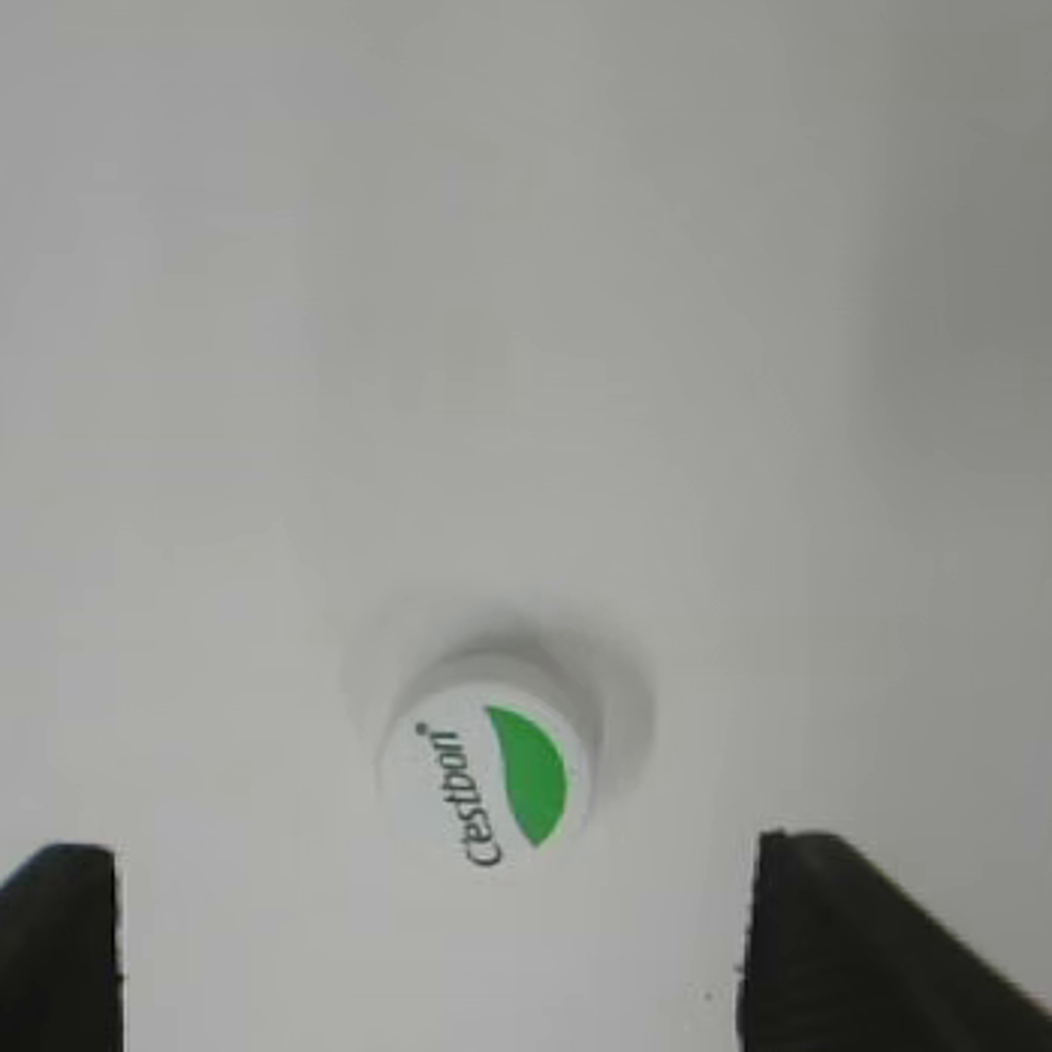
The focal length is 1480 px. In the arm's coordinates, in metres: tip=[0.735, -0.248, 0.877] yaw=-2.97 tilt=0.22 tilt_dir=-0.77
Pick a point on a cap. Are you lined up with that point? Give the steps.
Cap: pixel (486, 773)
Going straight down, the gripper lands at: (506, 674)
Gap right in the picture ≈ -0.002 m
Gap up in the picture ≈ -0.014 m
Picture right, in the arm's axes = (cos(yaw), sin(yaw)) = (cos(-2.97), sin(-2.97)) = (-0.985, -0.171)
Picture up, in the arm's axes = (-sin(yaw), cos(yaw)) = (0.171, -0.985)
Move = gap right × picture right + gap up × picture up = -0.002 × (-0.985, -0.171) + (-0.014) × (0.171, -0.985) = (0.000, 0.014) m
Goal = tip + move = (0.735, -0.248) + (0.000, 0.014) = (0.735, -0.234) m
Length of the move = √(0.000² + 0.014²) = 0.014 m
Lined up (within 0.02 m)? 0.014 < 0.02, so yes
